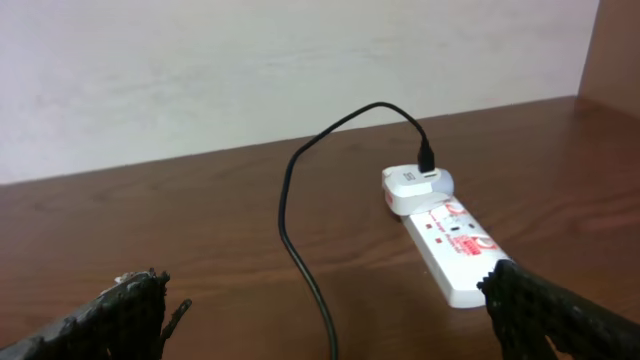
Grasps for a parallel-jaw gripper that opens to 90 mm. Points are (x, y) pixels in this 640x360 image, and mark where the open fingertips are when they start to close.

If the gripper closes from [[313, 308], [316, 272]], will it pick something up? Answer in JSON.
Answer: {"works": false, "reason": "slips"}

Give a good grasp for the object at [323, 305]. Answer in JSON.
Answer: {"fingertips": [[299, 292], [326, 279]]}

